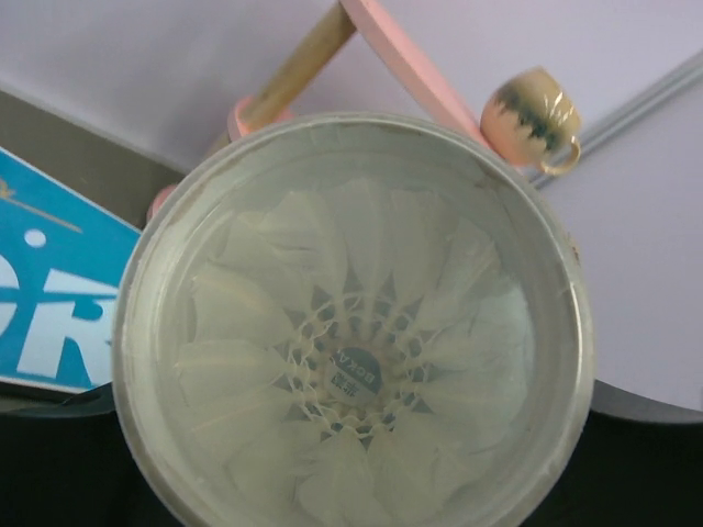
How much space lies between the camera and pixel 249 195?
0.278 ft

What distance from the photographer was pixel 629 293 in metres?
0.742

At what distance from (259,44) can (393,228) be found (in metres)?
0.560

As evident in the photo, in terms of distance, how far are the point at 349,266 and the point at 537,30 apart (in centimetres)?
71.7

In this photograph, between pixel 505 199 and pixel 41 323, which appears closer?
pixel 505 199

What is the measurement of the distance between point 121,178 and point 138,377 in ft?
1.829

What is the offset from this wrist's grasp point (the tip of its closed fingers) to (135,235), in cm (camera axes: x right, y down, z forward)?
(-24.2, -5.0, 31.5)

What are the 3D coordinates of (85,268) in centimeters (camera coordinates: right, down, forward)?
(-26.4, 0.4, 41.3)

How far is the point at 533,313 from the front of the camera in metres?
0.077

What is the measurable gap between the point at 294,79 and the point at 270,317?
37.6cm

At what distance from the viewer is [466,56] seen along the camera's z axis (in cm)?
65.0

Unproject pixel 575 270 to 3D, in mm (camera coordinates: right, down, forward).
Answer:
(37, 1, 73)

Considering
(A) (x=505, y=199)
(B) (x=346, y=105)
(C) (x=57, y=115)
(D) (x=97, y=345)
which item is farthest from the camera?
(B) (x=346, y=105)

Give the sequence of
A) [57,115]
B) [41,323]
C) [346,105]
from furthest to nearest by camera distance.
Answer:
[346,105] > [57,115] > [41,323]

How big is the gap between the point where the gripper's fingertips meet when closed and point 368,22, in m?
0.300

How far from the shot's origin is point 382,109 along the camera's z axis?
2.253ft

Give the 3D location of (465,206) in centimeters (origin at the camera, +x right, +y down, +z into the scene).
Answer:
(2.1, -1.1, 8.4)

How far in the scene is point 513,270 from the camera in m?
0.080

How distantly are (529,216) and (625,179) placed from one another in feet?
2.904

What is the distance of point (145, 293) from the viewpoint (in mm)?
71

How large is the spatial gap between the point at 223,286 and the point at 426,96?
1.099 feet

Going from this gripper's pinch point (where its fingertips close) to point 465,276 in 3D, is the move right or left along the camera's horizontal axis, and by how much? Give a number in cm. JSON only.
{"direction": "right", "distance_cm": 2.1}

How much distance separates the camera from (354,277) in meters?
0.093

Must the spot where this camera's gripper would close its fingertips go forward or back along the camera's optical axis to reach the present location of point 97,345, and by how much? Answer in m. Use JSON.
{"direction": "forward", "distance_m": 0.240}

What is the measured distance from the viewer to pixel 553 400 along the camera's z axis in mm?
69

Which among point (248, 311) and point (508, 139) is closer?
point (248, 311)

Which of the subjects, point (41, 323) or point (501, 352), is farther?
point (41, 323)
